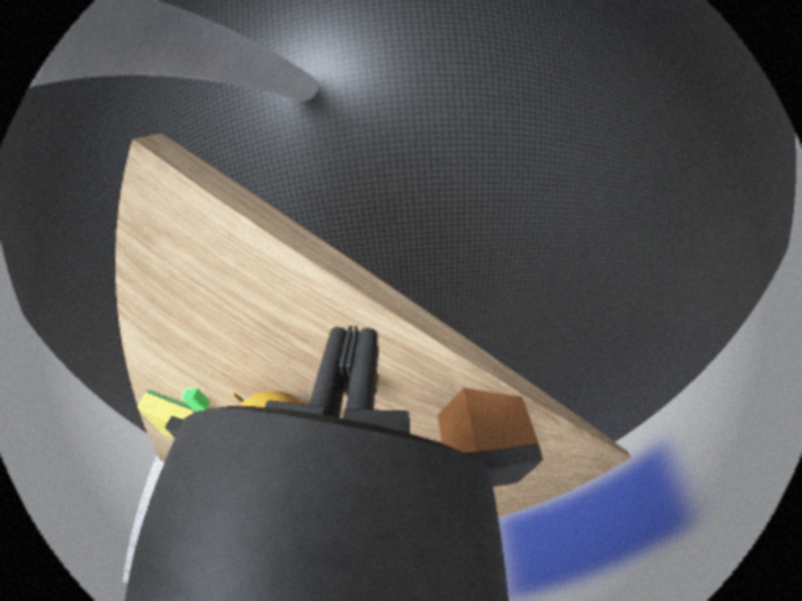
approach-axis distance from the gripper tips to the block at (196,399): 2.3 centimetres
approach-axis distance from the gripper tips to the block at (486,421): 1.3 centimetres
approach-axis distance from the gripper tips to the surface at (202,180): 4.2 centimetres
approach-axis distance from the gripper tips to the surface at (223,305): 3.5 centimetres
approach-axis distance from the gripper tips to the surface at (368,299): 3.9 centimetres
